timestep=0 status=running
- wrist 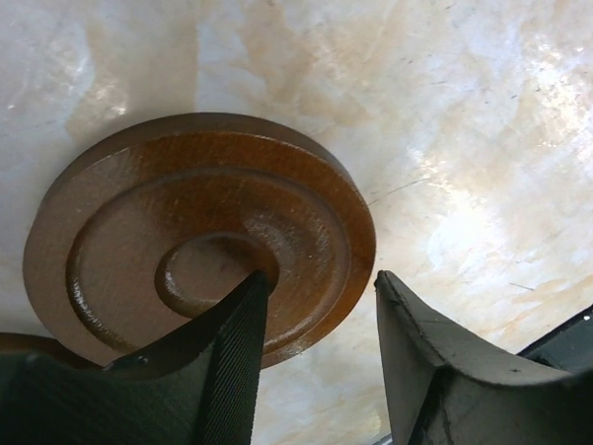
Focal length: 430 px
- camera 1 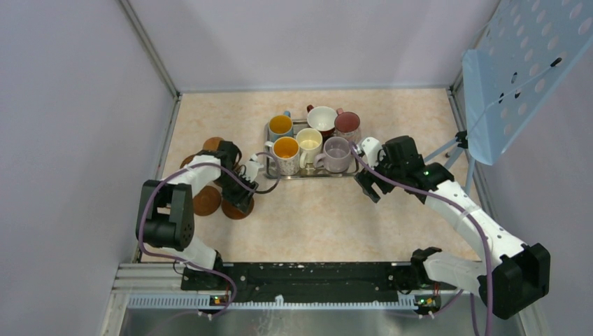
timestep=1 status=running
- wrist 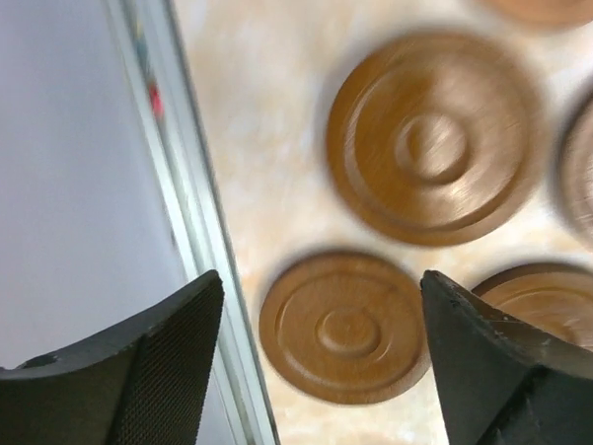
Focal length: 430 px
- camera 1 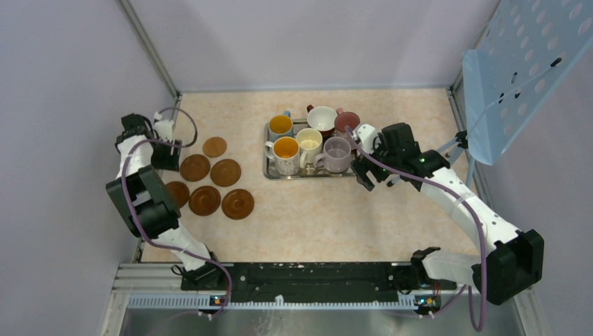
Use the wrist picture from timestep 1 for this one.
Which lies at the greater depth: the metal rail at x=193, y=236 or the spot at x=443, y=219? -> The metal rail at x=193, y=236
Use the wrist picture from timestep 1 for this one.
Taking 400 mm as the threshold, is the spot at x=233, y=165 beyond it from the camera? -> No
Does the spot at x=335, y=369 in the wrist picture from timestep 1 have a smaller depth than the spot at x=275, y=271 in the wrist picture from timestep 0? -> No
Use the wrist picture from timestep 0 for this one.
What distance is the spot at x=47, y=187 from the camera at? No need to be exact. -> About 120 mm
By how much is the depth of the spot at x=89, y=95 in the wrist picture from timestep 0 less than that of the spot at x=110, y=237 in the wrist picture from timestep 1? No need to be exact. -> 152 mm
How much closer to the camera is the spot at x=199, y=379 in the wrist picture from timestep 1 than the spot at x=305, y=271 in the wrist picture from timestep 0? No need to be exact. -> 27 mm
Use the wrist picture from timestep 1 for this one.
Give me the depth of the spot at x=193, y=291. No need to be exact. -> About 122 mm
